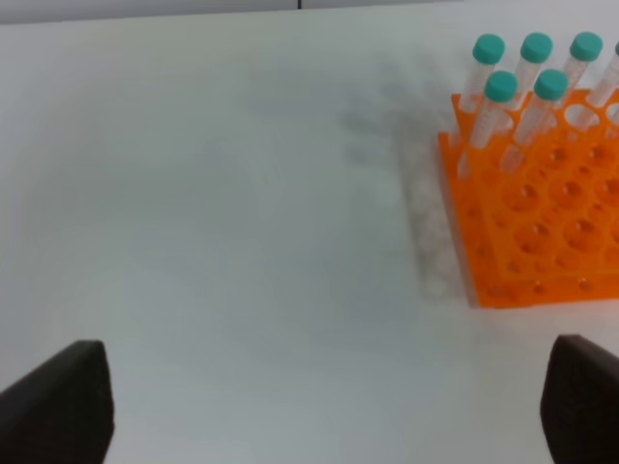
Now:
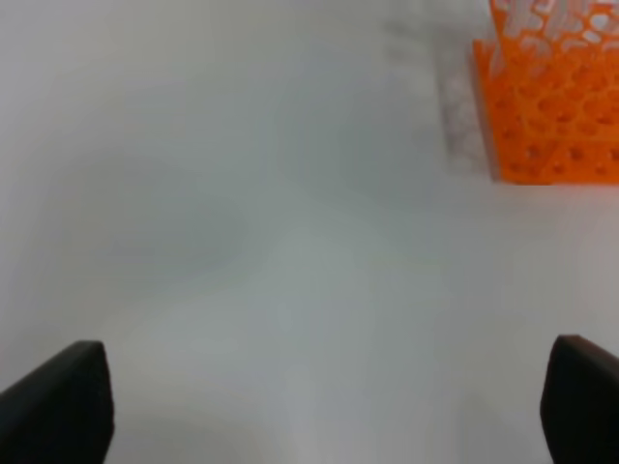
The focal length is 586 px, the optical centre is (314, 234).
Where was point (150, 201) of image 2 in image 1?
hidden
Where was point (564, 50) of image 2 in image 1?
[537, 156]
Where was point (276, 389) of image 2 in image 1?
out of view
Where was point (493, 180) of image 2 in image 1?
[471, 305]
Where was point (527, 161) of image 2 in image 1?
[505, 286]
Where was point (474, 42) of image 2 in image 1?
[439, 135]
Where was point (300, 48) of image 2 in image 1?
[252, 159]
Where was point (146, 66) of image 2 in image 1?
[83, 201]
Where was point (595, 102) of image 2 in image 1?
[574, 220]
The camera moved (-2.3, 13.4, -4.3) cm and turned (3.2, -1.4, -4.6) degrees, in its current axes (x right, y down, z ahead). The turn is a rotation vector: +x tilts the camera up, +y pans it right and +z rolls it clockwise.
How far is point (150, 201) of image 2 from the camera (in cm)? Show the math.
Same point in image 1: hidden, so can't triangulate
Depth ≈ 44.2 cm
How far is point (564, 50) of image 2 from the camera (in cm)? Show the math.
Same point in image 1: (537, 156)
Lens distortion: small
Corrected for the turn = (537, 156) rotated by (-3.2, 1.4, 4.6) degrees = (557, 207)
Parallax in y = 207 - 50 = 157 px
Pixels from centre = 207 - 234 = -27 px
Depth = (focal length · move down - pixels from centre · move ahead) / parallax = (586 · 13.4 - (-27) · (-4.3)) / 157 = (7852.4 - 116.1) / 157 = 7736.3 / 157 = 49.3 cm
